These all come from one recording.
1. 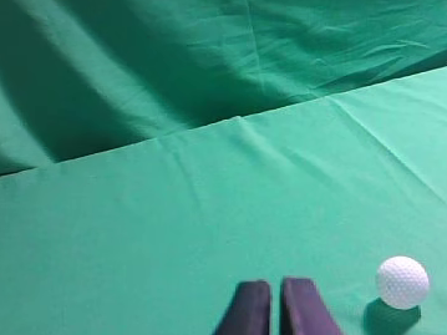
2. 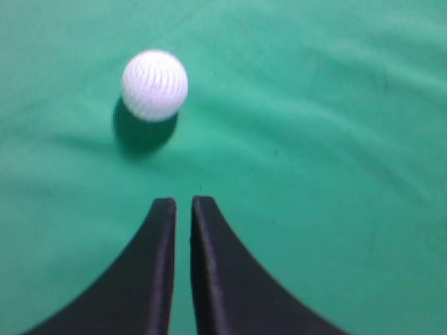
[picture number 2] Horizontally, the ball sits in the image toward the left.
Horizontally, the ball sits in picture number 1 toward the right.
